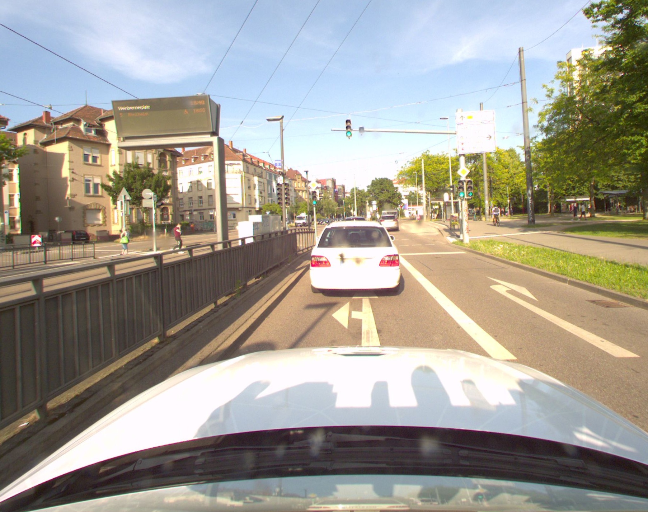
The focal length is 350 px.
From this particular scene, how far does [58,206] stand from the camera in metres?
44.3

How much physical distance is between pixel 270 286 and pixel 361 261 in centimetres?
228

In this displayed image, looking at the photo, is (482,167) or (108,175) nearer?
(108,175)

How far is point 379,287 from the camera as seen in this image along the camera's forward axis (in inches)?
240

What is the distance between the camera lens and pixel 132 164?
39.2 m

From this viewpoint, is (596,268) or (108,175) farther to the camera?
(108,175)

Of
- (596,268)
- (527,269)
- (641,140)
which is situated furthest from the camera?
(641,140)

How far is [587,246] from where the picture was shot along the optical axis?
1137 centimetres

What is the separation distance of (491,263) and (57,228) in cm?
5082

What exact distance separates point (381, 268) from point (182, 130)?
159 inches

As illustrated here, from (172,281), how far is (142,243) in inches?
1273

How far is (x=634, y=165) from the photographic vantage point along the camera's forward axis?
12.2 meters

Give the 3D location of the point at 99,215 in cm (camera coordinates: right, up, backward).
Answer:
(-2830, 530, -4628)

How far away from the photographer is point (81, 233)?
129ft

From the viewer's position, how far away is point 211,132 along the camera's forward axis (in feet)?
19.4

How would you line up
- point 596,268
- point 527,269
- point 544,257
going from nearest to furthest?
point 596,268, point 527,269, point 544,257

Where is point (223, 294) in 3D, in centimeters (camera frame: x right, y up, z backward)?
(-157, -56, -575)

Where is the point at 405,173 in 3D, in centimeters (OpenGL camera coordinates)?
(1587, 1582, -6546)

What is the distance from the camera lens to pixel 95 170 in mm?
45468

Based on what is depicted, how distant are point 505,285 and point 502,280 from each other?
0.65 metres

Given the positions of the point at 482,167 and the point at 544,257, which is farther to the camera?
the point at 482,167

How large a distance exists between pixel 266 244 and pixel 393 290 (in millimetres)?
3437

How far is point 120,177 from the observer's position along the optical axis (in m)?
38.9
